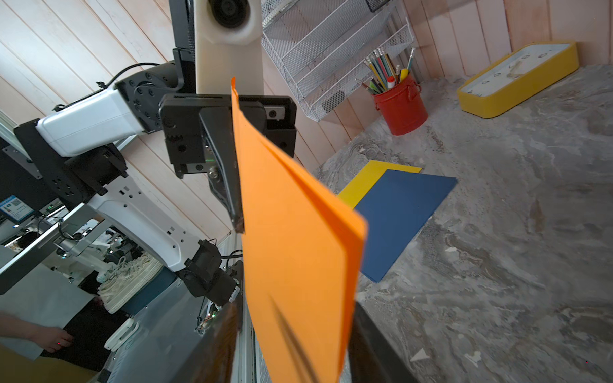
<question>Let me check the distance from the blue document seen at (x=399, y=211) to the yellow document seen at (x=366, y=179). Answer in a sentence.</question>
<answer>Measured in 3D, the distance from the blue document seen at (x=399, y=211) to the yellow document seen at (x=366, y=179) is 14.3 centimetres.</answer>
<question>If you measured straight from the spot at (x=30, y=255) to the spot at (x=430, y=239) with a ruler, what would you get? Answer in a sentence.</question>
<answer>Measured in 3D, the distance from the spot at (x=30, y=255) to the spot at (x=430, y=239) is 111.1 centimetres.</answer>
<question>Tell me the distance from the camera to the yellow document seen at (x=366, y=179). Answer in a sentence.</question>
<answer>Seen from the camera, the yellow document seen at (x=366, y=179) lies at a depth of 54.3 centimetres.</answer>
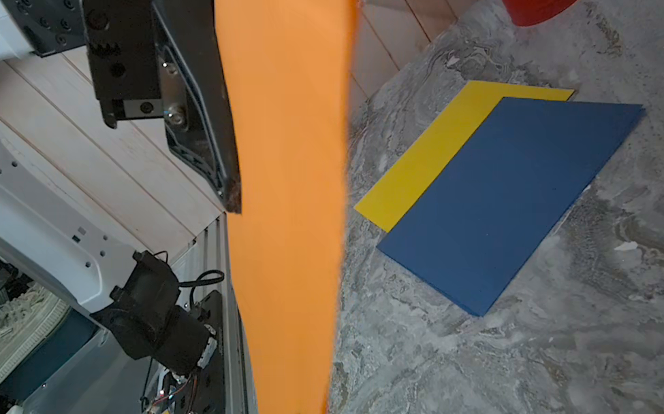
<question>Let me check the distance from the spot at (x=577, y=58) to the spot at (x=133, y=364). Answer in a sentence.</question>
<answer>Measured in 3D, the distance from the spot at (x=577, y=58) to the spot at (x=133, y=364) is 70.1 centimetres.</answer>
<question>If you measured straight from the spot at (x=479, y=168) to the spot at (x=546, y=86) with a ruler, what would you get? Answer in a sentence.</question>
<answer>Measured in 3D, the distance from the spot at (x=479, y=168) to the spot at (x=546, y=86) is 10.9 centimetres.</answer>
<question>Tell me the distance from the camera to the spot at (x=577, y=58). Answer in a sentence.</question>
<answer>Seen from the camera, the spot at (x=577, y=58) lies at a depth of 48.1 centimetres.</answer>
